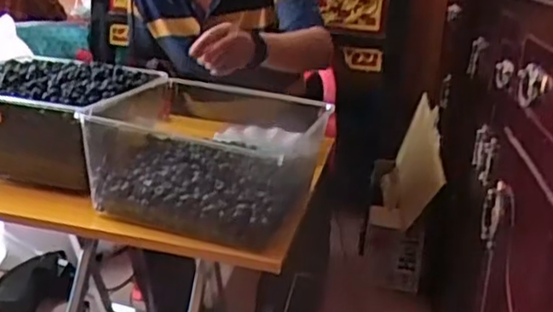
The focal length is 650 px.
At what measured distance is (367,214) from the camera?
175.3 cm

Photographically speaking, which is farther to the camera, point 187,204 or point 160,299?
point 160,299

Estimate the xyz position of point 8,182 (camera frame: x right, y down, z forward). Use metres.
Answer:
(-0.406, 0.040, 0.973)

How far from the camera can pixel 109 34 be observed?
203.4 centimetres

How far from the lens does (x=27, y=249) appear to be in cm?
171.7

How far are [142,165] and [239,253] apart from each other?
17.5 centimetres

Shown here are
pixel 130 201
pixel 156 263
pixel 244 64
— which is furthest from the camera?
pixel 156 263

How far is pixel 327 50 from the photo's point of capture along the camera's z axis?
1.470 meters

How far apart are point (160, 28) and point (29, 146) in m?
0.723

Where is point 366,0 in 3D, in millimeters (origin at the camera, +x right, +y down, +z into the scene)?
(263, -454, 1887)

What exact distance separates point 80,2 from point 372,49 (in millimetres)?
1435

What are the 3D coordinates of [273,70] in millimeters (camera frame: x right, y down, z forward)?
(-7, -173, 1304)

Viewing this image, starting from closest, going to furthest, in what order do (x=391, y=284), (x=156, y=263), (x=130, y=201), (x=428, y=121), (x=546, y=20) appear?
(x=546, y=20) < (x=130, y=201) < (x=156, y=263) < (x=391, y=284) < (x=428, y=121)

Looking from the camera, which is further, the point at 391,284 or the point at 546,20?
the point at 391,284

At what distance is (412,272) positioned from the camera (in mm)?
1679

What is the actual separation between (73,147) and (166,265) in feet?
1.747

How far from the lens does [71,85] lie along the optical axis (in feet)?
3.152

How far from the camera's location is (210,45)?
1165 millimetres

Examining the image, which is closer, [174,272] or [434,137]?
[174,272]

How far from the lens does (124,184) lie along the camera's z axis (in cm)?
88.1

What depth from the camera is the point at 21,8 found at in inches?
84.03

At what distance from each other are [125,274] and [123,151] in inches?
25.27

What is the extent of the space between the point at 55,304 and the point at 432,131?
1108mm
